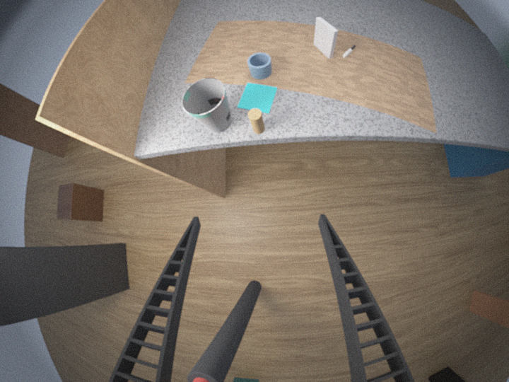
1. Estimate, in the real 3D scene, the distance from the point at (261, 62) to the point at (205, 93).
about 0.18 metres
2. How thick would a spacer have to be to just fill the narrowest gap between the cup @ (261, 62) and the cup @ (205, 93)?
about 0.10 metres
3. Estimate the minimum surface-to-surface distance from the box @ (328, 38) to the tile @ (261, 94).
about 0.17 metres
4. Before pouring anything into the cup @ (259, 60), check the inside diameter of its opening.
about 0.05 metres
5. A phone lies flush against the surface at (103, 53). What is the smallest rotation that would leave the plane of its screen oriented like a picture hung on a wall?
about 0 degrees
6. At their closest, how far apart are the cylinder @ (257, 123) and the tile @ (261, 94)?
about 0.03 metres
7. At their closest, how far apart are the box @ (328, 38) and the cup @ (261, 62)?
about 0.15 metres
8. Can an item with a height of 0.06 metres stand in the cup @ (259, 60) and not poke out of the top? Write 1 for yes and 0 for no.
0
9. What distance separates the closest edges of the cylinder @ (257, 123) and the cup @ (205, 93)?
about 0.04 metres
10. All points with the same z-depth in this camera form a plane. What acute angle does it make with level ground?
about 12 degrees
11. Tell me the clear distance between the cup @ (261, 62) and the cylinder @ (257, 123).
about 0.13 metres
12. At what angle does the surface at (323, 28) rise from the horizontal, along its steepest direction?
about 89 degrees
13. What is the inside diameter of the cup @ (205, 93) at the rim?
about 0.08 metres
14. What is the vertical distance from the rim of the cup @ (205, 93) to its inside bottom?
about 0.10 metres
